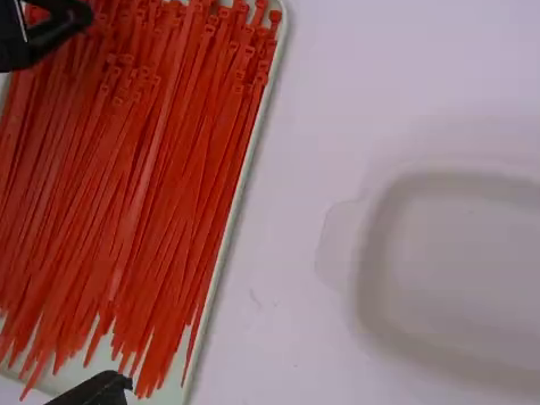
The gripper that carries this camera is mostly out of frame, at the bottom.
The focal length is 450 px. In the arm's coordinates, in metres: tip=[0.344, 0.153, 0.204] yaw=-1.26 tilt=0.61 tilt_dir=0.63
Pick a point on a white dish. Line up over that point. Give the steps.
White dish: at (365, 257)
Going straight down, the gripper lands at: (412, 316)
Gap right in the picture ~ -0.029 m
Gap up in the picture ~ 0.042 m
Picture right, in the arm's axes = (cos(yaw), sin(yaw)) = (cos(-1.26), sin(-1.26)) = (0.306, -0.952)
Picture up, in the arm's axes = (-sin(yaw), cos(yaw)) = (0.952, 0.306)
Move = gap right * picture right + gap up * picture up = -0.029 * (0.306, -0.952) + 0.042 * (0.952, 0.306) = (0.031, 0.040) m
Target = tip + move = (0.344, 0.153) + (0.031, 0.040) = (0.375, 0.193) m
Distance to move = sqrt(0.031**2 + 0.040**2) = 0.051 m
Lined up already (within 0.02 m)? 0.051 >= 0.02, so no
